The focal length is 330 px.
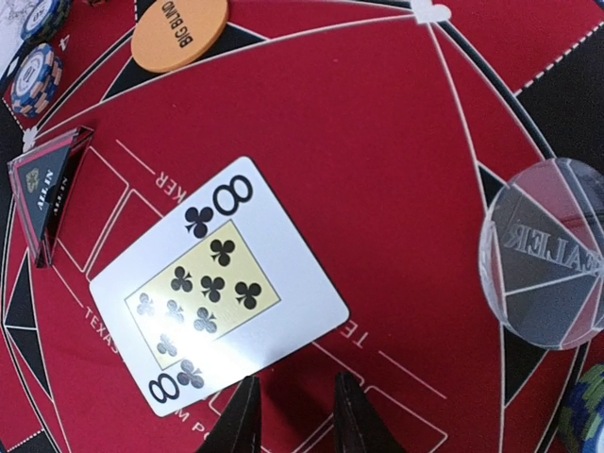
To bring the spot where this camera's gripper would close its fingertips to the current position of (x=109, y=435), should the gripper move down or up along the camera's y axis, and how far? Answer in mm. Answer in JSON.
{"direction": "down", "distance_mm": 47}

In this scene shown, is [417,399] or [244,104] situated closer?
[417,399]

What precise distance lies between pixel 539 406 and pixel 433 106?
4.38 inches

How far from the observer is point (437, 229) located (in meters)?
0.093

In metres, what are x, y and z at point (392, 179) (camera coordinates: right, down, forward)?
(0.030, -0.014, 0.097)

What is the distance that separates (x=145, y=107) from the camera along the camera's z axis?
12.0 cm

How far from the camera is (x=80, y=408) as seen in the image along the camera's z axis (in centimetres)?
11.7

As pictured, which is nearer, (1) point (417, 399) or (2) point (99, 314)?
(1) point (417, 399)

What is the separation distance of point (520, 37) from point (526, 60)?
0.037 feet

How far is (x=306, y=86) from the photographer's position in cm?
10.6

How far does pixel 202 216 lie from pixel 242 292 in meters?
0.029

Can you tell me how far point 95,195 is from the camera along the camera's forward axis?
0.400ft

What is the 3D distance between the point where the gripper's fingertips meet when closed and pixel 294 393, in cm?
0.6

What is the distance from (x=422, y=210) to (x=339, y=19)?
77 millimetres

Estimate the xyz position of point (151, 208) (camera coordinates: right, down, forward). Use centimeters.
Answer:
(-5.4, -0.6, 11.5)

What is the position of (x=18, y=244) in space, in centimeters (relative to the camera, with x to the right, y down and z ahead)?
(-15.2, 1.2, 13.4)

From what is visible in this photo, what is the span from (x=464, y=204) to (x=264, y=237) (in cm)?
6.5

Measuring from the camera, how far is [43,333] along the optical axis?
0.125 metres

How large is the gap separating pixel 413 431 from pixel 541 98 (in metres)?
0.124

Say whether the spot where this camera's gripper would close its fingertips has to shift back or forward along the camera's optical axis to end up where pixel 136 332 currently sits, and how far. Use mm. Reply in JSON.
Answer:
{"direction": "forward", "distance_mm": 18}

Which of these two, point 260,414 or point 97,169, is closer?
point 260,414

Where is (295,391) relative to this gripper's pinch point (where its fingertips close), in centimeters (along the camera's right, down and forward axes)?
(-0.1, 0.3, 0.4)

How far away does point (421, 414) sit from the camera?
88 mm

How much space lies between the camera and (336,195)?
3.96 inches

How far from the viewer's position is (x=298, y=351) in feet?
0.324
